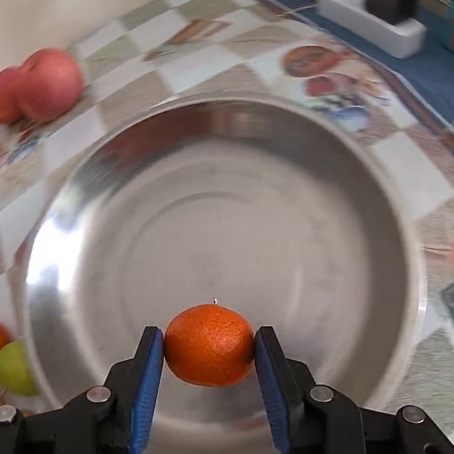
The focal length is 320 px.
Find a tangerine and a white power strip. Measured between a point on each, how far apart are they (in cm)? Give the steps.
Tangerine: at (208, 341), depth ≈ 11.9 cm
White power strip: at (342, 5), depth ≈ 22.4 cm
Offset in the image plane ≈ 32.1 cm
Depth offset = 22.4 − 11.9 = 10.5 cm
Total distance = √(offset in the image plane² + depth offset²) = √(32.1² + 10.5²) = 33.8 cm
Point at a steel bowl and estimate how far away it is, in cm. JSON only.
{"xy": [245, 202], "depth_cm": 20.2}
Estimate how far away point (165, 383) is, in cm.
17.6
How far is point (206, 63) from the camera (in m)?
0.249
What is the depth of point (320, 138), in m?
0.175
